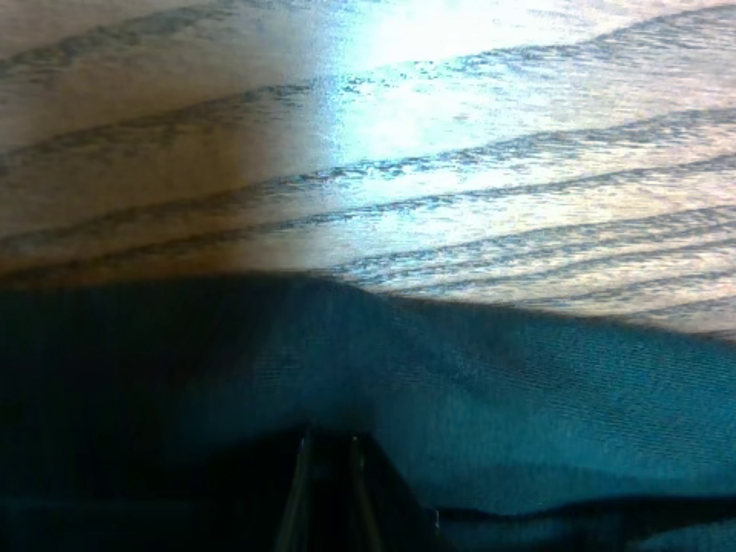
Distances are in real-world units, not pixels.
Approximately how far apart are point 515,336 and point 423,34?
0.059 m

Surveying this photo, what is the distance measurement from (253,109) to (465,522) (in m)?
0.098

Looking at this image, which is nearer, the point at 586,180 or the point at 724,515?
the point at 586,180

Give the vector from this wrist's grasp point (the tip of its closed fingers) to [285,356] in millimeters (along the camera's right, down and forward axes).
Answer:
(-7, -19, -4)

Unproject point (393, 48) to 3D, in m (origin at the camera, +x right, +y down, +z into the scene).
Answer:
(0.004, -0.038, 0.083)

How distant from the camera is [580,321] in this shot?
0.106 metres

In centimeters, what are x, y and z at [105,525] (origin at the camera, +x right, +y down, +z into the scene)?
(-5.1, 4.8, 9.2)

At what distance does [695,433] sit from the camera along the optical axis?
0.115 m

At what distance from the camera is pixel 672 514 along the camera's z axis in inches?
4.93

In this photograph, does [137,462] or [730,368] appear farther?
[730,368]

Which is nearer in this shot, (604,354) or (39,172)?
(39,172)

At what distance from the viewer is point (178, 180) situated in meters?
0.081

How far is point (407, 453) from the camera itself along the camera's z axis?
3.99 inches

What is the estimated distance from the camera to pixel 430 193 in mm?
92

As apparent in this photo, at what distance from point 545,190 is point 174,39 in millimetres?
70

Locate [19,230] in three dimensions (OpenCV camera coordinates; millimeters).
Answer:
(-57, -7, 77)

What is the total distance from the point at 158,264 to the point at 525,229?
6.8cm

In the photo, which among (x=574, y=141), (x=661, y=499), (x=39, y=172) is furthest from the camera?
(x=661, y=499)

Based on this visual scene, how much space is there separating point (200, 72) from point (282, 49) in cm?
1.4

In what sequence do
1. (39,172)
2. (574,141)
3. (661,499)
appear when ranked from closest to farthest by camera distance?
(39,172), (574,141), (661,499)

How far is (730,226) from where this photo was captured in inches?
4.28

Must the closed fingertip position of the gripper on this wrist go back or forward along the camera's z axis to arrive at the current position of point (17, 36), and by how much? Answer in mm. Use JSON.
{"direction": "back", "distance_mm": 25}

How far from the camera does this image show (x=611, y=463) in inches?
4.42

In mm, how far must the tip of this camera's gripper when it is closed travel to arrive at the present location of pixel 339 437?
4

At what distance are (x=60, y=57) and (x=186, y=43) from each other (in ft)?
0.062

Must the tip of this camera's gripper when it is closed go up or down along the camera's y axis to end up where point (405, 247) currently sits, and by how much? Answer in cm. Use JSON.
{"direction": "up", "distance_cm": 3.9}

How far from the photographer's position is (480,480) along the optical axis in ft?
0.353
